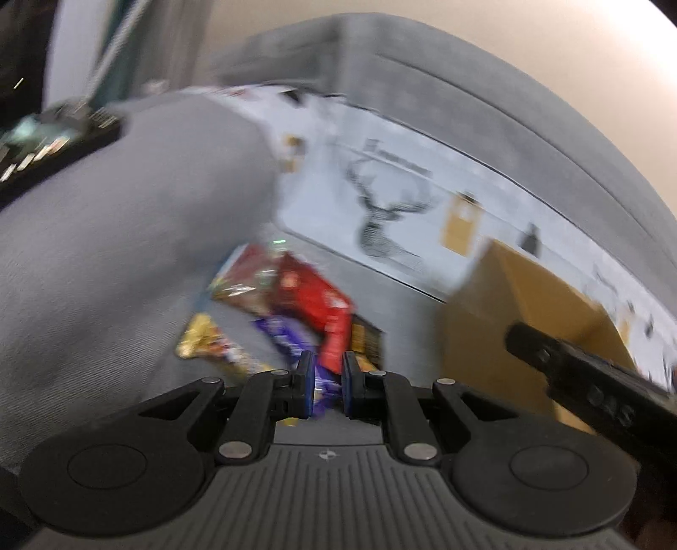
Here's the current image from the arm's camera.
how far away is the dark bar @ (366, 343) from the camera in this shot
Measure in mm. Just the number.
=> 316
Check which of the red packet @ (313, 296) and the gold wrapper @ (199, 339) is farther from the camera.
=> red packet
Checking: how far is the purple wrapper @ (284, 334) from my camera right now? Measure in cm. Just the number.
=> 29.0
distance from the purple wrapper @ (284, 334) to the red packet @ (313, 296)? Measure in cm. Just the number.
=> 5.8
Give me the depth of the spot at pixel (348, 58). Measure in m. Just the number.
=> 0.490
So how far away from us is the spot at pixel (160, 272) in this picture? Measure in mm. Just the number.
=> 198
